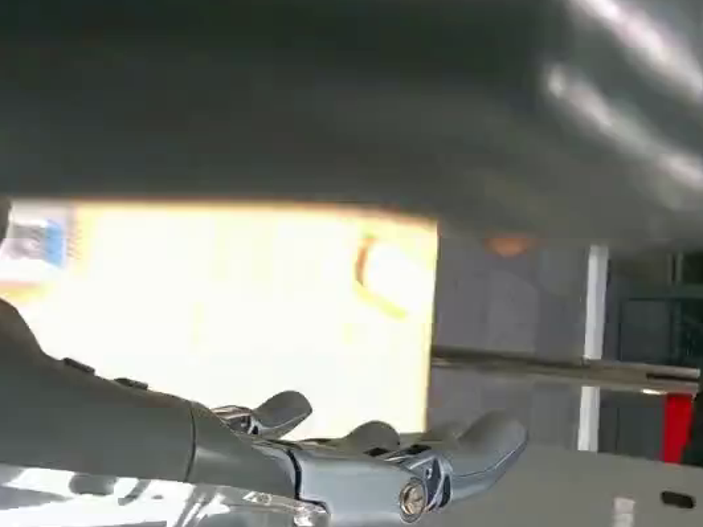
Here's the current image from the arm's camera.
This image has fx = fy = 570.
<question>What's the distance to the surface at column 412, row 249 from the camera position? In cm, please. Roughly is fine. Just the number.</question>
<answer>60</answer>
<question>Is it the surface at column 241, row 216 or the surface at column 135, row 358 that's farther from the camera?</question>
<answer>surface at column 241, row 216</answer>
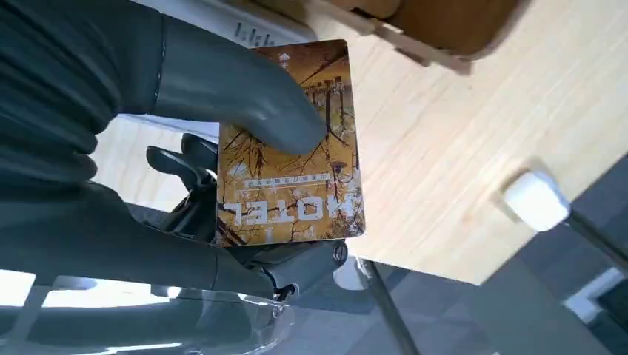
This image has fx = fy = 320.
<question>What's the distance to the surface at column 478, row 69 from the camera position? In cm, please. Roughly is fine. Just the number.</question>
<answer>25</answer>
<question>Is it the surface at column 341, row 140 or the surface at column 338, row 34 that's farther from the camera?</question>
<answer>surface at column 338, row 34</answer>
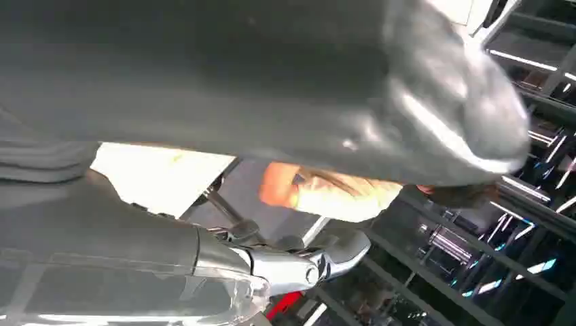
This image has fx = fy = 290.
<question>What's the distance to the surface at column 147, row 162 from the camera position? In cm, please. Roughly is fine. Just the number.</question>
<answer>52</answer>
